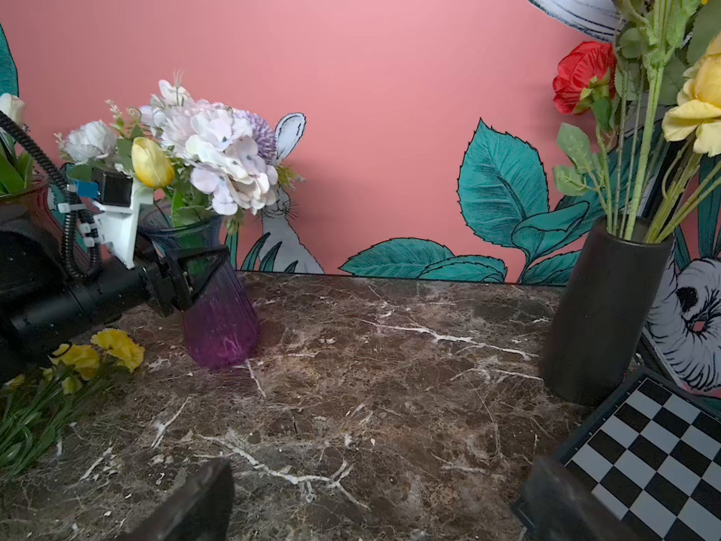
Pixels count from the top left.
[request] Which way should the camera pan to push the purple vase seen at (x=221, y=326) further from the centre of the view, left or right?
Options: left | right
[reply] right
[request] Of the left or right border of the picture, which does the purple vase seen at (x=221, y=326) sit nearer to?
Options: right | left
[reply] left
